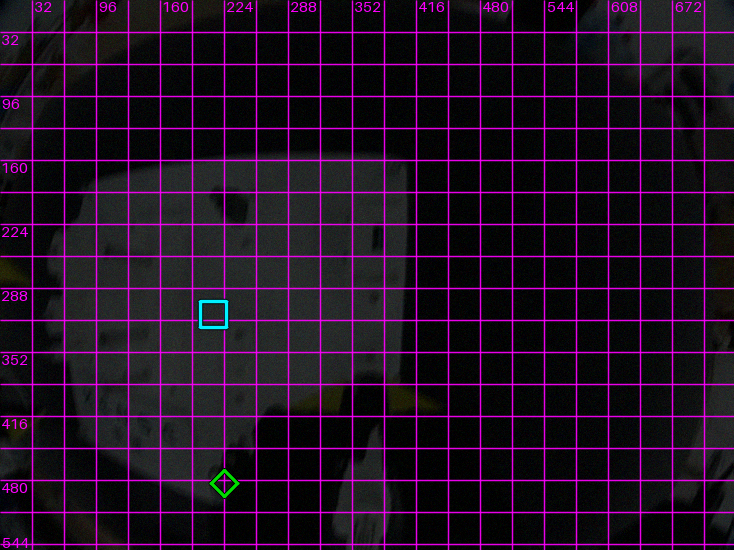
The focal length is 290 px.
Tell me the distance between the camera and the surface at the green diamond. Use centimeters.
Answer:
10.8 cm.
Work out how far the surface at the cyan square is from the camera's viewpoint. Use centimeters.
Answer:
15.6 cm.
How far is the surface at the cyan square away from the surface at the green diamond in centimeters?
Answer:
9.8 cm.
